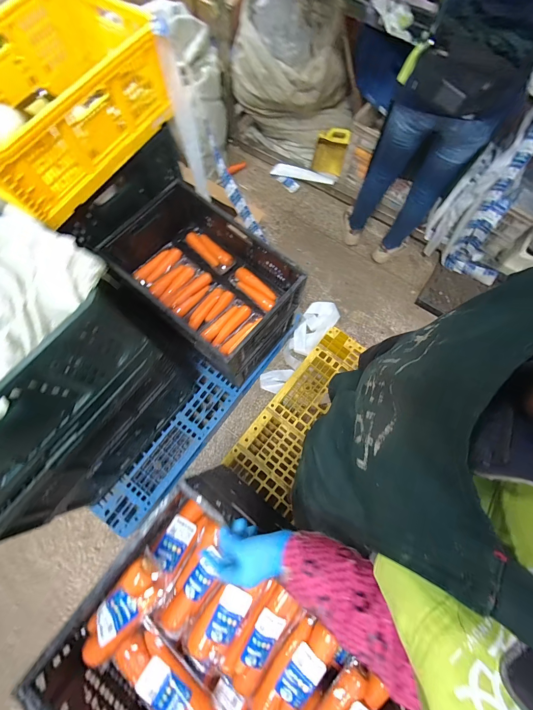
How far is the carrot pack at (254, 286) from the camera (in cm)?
120.5
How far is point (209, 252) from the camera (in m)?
1.24
